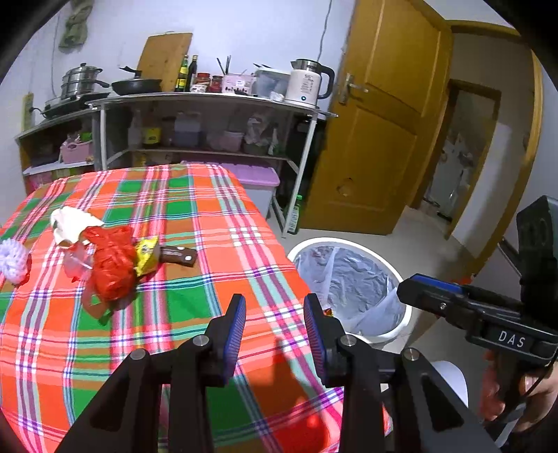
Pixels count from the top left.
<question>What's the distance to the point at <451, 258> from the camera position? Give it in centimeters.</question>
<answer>158.3</answer>
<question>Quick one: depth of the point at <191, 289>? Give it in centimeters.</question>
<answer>21.2</answer>
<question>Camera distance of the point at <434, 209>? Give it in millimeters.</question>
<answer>2513</answer>
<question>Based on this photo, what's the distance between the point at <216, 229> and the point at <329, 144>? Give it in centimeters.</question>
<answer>96.8</answer>
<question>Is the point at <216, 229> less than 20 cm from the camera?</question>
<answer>no</answer>
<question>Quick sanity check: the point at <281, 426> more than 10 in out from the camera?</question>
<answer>no</answer>
